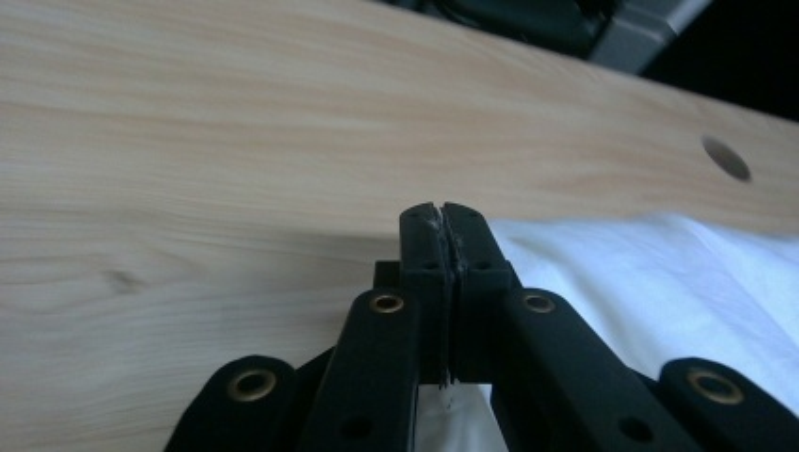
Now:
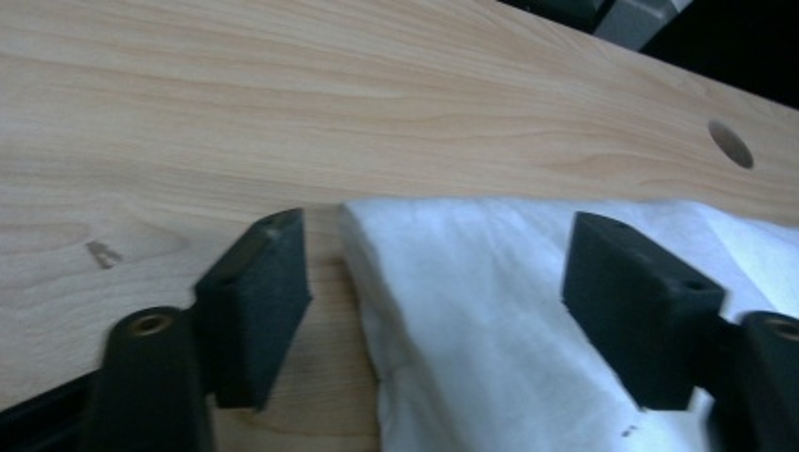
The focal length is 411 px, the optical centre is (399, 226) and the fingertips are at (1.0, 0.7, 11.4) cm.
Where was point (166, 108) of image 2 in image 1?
[181, 147]
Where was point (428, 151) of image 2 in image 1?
[425, 178]
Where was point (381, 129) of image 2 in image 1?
[380, 158]
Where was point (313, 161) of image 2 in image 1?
[317, 190]
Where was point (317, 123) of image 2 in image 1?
[319, 155]
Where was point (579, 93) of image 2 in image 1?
[572, 117]
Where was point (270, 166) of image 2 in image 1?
[277, 197]
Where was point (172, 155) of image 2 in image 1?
[187, 190]
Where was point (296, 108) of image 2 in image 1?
[300, 142]
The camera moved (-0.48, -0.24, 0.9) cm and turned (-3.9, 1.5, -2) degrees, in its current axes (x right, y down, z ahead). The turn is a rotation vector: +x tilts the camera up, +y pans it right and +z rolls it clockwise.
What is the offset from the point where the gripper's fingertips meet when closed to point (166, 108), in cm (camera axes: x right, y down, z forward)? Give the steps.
Same point in image 1: (181, 147)
Lens distortion: small
Without the rotation = (181, 147) rotated by (3.9, -1.5, 2) degrees = (167, 108)
Disparity in x = 167 - 166 = 1 px, too small to triangulate
Depth ≈ 14.5 cm
Right of the camera = (x - centre x) * depth / focal length = (166 - 399) * 14.5 / 411 = -8.2 cm
Down from the camera = (y - centre y) * depth / focal length = (108 - 226) * 14.5 / 411 = -4.2 cm
Offset = (right, down, depth) - fingertips = (-8.2, -4.2, 14.5) - (1.0, 0.7, 11.4) = (-9.2, -4.9, 3.1) cm
Between the fingers? no
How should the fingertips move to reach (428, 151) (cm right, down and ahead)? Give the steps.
Same point in image 1: (425, 178)
Lens distortion: small
Without the rotation = (425, 178) rotated by (3.9, -1.5, 2) degrees = (417, 150)
Disparity in x = 417 - 428 = -11 px
Pixels from centre = 417 - 399 = 18 px
Depth = (focal length * move right - pixels from centre * move ahead) / disparity = (411 * (-0.48) - 18 * 0.9) / (-11) = (-197.28 - 16.2) / (-11) = -213.48 / (-11) = 19.4 cm
Right of the camera = (x - centre x) * depth / focal length = (428 - 399) * 19.4 / 411 = 1.4 cm
Down from the camera = (y - centre y) * depth / focal length = (151 - 226) * 19.4 / 411 = -3.5 cm
Offset = (right, down, depth) - fingertips = (1.4, -3.5, 19.4) - (1.0, 0.7, 11.4) = (0.4, -4.2, 8.0) cm
Between the fingers? no
